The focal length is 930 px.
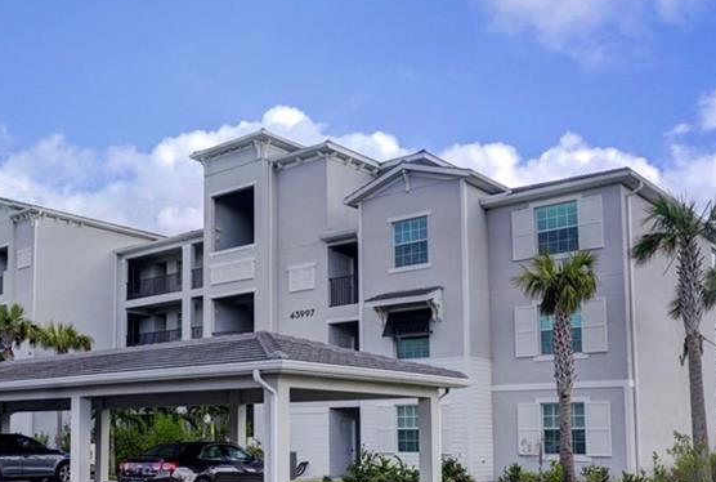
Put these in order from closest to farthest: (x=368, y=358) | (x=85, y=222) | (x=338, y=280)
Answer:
(x=368, y=358) < (x=338, y=280) < (x=85, y=222)

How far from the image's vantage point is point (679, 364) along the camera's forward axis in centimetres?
3017

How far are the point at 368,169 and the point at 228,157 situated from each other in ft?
18.6

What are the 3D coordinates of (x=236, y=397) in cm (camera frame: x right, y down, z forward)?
(-320, 411, 2420)

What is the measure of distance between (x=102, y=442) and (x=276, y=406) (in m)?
11.9

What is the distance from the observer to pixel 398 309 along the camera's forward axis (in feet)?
102

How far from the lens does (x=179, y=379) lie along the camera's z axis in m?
18.8

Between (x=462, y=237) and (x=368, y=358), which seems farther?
(x=462, y=237)

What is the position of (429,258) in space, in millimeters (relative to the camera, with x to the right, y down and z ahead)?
(2298, 580, 30661)

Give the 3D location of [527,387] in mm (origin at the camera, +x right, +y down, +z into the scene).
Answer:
(5235, 4556, 29327)

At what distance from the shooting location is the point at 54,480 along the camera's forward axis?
27.8 metres

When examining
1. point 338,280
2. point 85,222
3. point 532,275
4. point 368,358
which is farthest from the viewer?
point 85,222

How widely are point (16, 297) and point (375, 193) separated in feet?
68.0

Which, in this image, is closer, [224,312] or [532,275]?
[532,275]

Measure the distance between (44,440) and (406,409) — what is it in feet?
48.6

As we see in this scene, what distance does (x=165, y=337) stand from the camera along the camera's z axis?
140 feet

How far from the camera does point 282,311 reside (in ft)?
116

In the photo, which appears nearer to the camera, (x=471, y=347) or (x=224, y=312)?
(x=471, y=347)

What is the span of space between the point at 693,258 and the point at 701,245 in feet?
17.6

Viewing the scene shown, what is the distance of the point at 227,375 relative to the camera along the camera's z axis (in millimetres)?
17973

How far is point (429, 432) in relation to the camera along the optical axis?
21129mm

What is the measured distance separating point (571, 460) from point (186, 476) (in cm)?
1121

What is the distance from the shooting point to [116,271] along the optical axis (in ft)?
149
